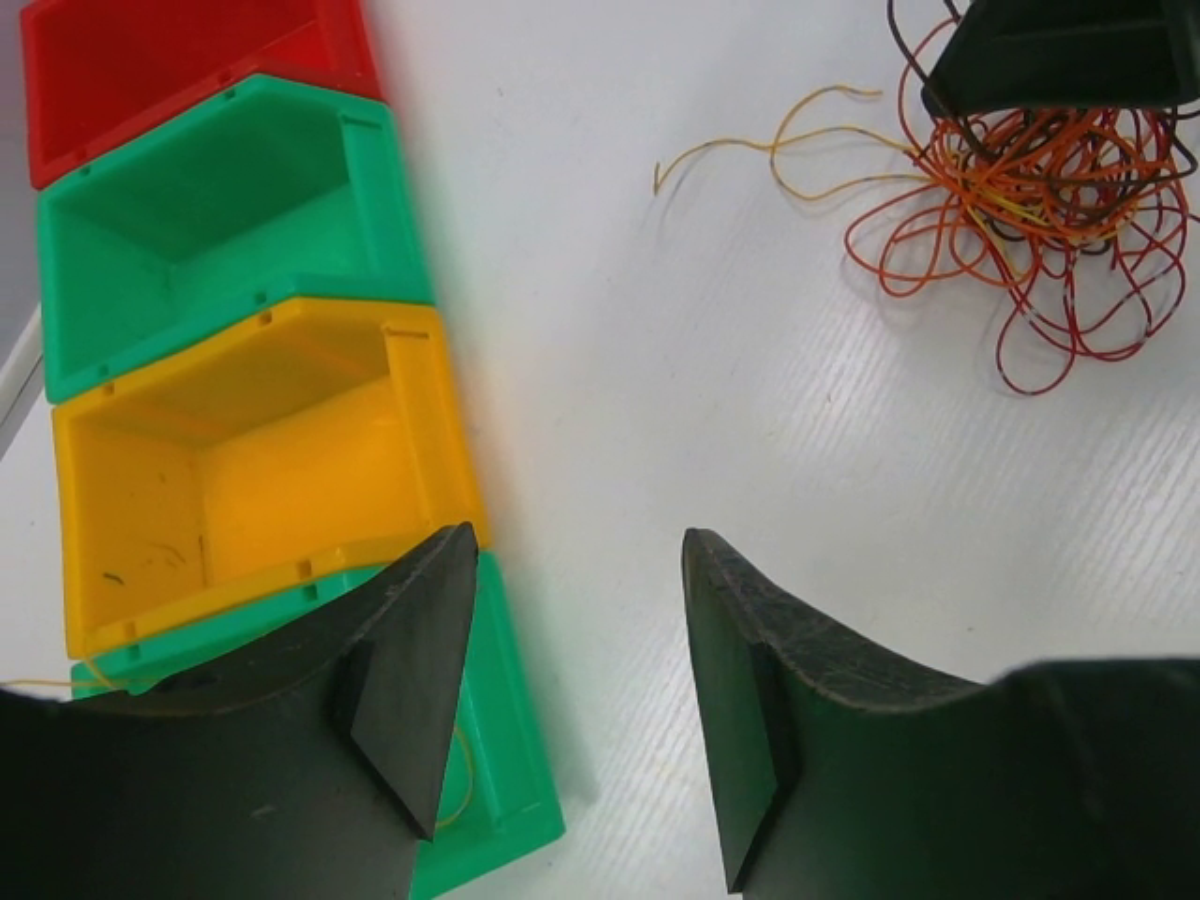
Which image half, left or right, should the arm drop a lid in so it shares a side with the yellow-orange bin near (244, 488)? Left.
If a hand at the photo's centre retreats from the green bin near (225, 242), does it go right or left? Right.
